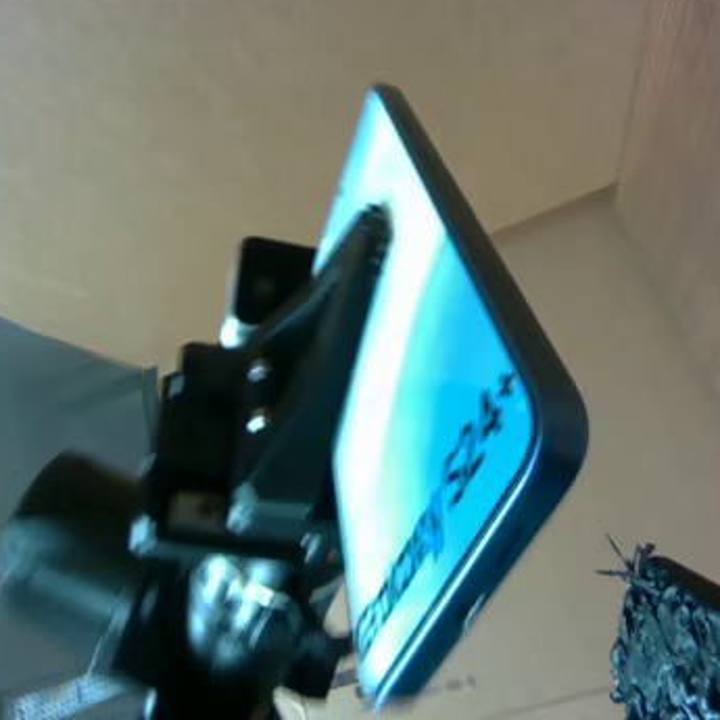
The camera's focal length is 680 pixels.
Camera frame question: should the TCP go up or down to point at the phone seen at column 443, row 387?
Answer:
Up.
Determine the left-right offset of the phone seen at column 443, row 387 from the fingertips.
Answer:
Looks like 1.0 inches to the right.
What advance is still needed to bring the fingertips level with the phone seen at column 443, row 387?
Answer:
1.3 inches in the pointing direction.
